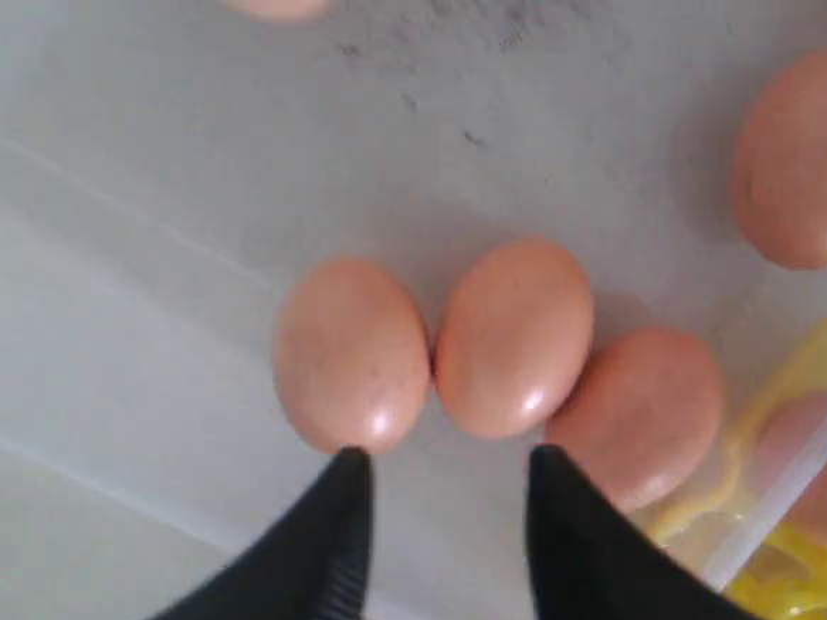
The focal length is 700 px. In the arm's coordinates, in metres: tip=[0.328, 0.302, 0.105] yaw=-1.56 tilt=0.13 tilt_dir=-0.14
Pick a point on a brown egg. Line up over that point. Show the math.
Brown egg: pixel (820, 155)
Going straight down, the gripper lands at: (441, 381)
Error right in the image ≈ 0.091 m
Error up in the image ≈ 0.058 m
Image right, in the arm's axes = (cos(yaw), sin(yaw)) = (cos(-1.56), sin(-1.56)) = (0.011, -1.000)
Image up, in the arm's axes = (-sin(yaw), cos(yaw)) = (1.000, 0.011)
Move = error right · image right + error up · image up = 0.091 · (0.011, -1.000) + 0.058 · (1.000, 0.011) = (0.059, -0.090) m
Goal = tip + move = (0.328, 0.302) + (0.059, -0.090) = (0.387, 0.212) m
Length of the move = √(0.059² + (-0.090)²) = 0.108 m
Already lined up (within 0.02 m)? 0.108 ≥ 0.02, so no
